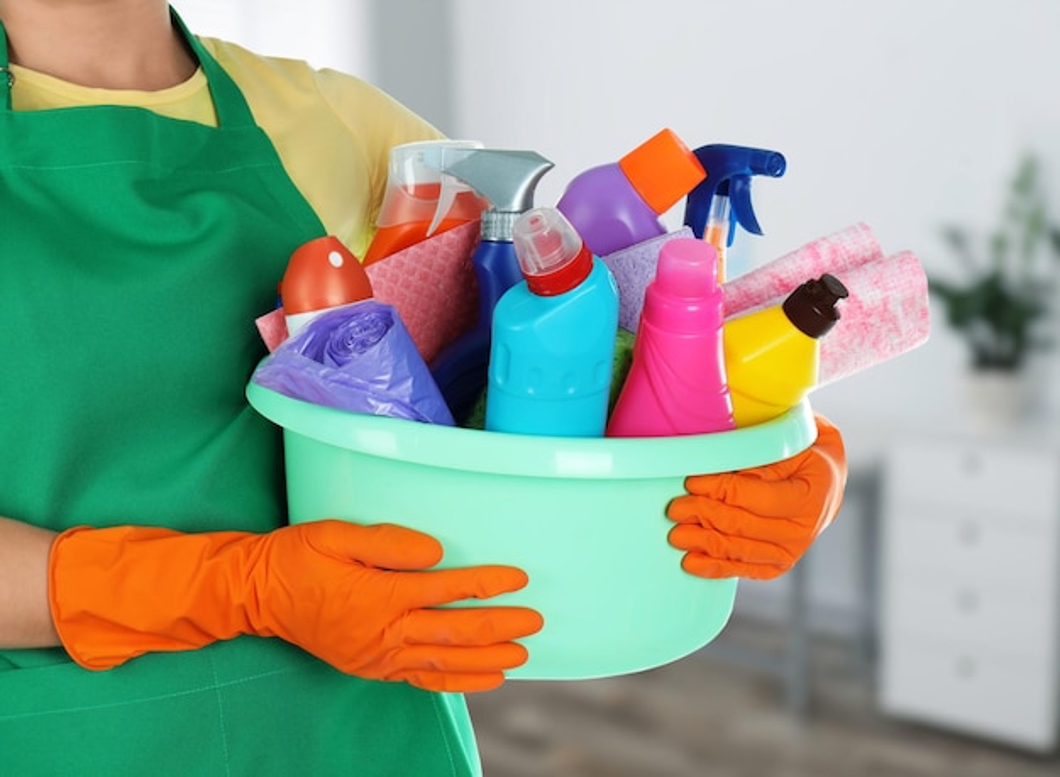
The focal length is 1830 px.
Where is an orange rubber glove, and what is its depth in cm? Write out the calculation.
Position in the image: (287, 600)
Opposite edges: (49, 579), (541, 620)
Size in pixels = sqrt((541 - 49)^2 + (620 - 579)^2) = 494 px
True size: about 31.0 cm
Distance = focal length * true size / size in pixels = 1830 * 31.0 / 494 = 114.8 cm
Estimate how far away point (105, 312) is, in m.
1.215
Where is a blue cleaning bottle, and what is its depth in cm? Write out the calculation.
Position in the image: (488, 261)
Opposite edges: (458, 420), (505, 153)
Size in pixels = sqrt((505 - 458)^2 + (420 - 153)^2) = 271 px
True size: about 17.7 cm
Distance = focal length * true size / size in pixels = 1830 * 17.7 / 271 = 119.5 cm
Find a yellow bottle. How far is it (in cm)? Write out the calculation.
Position in the image: (779, 351)
Opposite edges: (734, 418), (828, 275)
Size in pixels = sqrt((828 - 734)^2 + (418 - 275)^2) = 171 px
True size: about 10.5 cm
Distance = focal length * true size / size in pixels = 1830 * 10.5 / 171 = 112.4 cm
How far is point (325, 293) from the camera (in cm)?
115.4
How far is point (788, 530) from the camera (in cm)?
121.5
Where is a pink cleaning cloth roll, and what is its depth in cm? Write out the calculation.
Position in the image: (872, 315)
Opposite edges: (815, 386), (925, 275)
Size in pixels = sqrt((925 - 815)^2 + (386 - 275)^2) = 156 px
True size: about 10.3 cm
Distance = focal length * true size / size in pixels = 1830 * 10.3 / 156 = 120.8 cm
